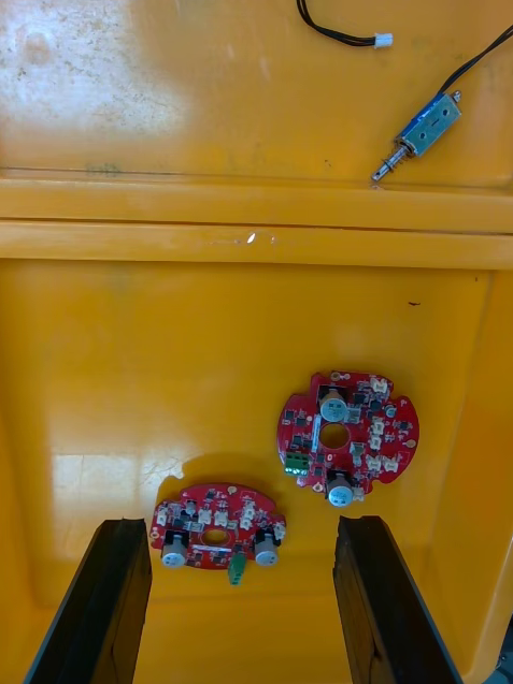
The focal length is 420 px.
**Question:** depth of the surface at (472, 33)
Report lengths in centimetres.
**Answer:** 21.2 centimetres.

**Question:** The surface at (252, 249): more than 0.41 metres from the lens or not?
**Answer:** No.

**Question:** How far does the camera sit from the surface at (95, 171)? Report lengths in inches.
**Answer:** 8.5 inches.

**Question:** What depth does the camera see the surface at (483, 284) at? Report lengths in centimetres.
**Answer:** 26.2 centimetres.

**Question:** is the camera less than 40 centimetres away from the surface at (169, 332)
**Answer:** Yes.

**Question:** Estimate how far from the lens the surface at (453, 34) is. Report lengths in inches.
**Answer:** 8.3 inches.

